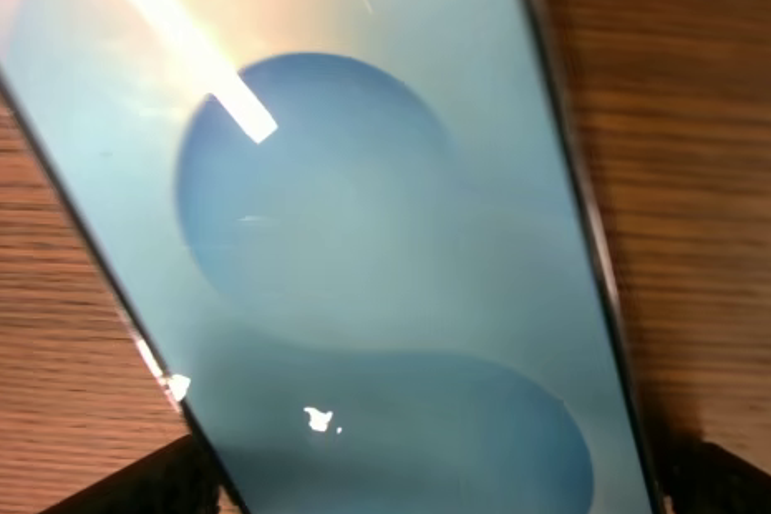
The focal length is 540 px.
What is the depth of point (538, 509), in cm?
9.7
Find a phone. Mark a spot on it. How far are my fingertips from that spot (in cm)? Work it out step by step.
Where the fingertips would meet: at (453, 465), depth ≈ 9.5 cm
Phone: at (294, 126), depth ≈ 7.5 cm
Forward = object depth - fingertip depth = 7.5 - 9.5 = -2.0 cm
Right of the fingertips ≈ -2.2 cm
Down from the fingertips ≈ -5.4 cm
Distance = sqrt(forward^2 + right^2 + down^2) = sqrt((-2.0)^2 + (-2.2)^2 + (-5.4)^2) = 6.2 cm
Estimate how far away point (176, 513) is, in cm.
8.2
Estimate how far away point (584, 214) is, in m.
0.079
